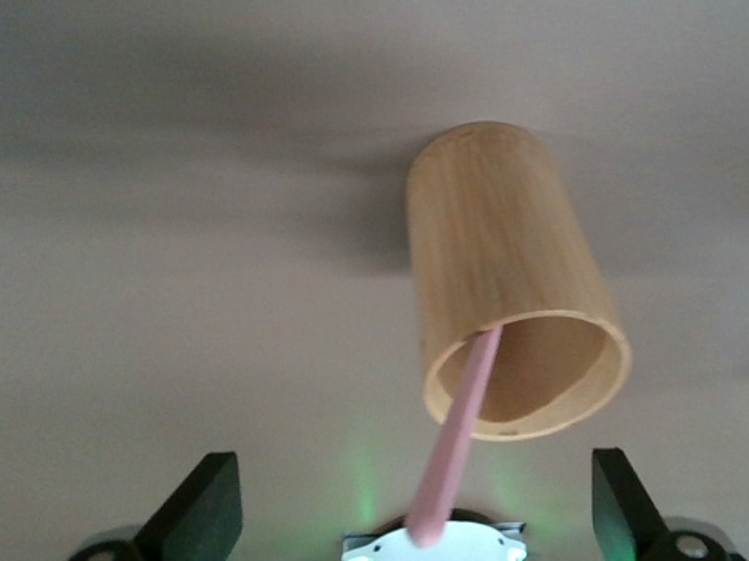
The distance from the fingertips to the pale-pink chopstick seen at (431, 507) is 0.02 m.
